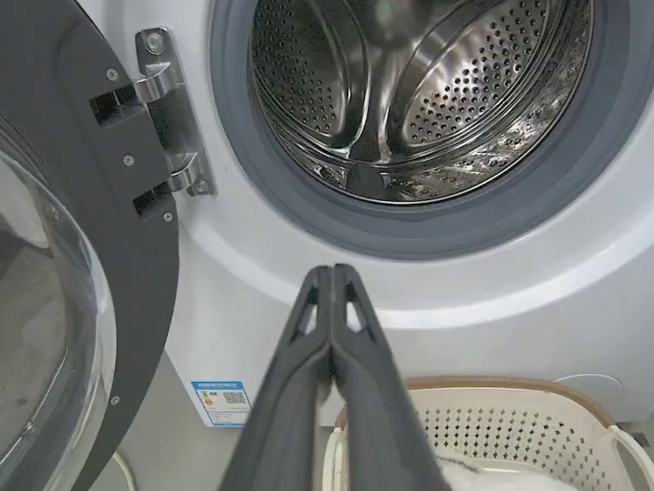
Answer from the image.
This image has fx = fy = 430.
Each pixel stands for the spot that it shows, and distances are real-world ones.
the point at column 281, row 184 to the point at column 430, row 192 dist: 198 millimetres
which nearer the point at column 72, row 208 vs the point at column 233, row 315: the point at column 72, row 208
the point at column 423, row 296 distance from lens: 460 millimetres
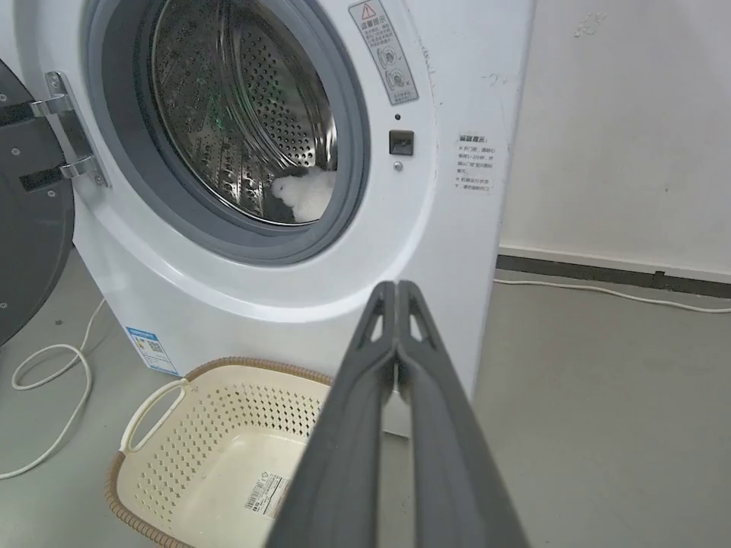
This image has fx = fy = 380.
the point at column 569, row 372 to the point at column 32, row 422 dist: 1011 millimetres
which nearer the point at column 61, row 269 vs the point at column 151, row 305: the point at column 61, row 269
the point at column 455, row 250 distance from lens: 356 millimetres
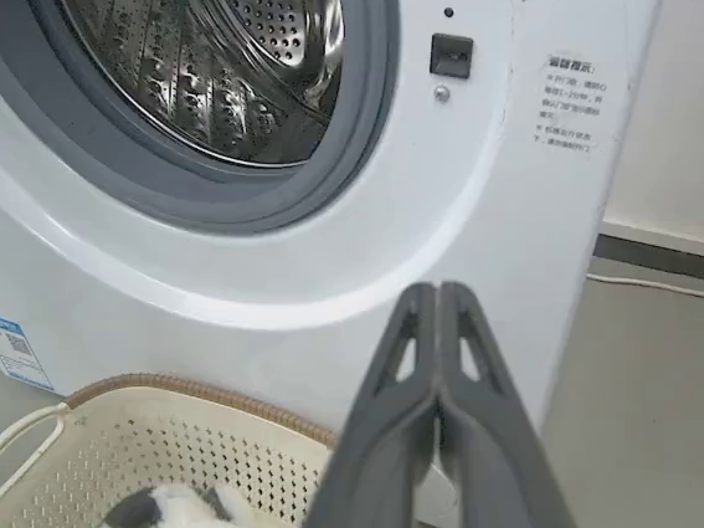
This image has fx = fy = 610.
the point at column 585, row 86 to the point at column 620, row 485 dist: 520 millimetres
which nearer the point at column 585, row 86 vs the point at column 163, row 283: the point at column 585, row 86
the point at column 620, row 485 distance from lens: 640 millimetres
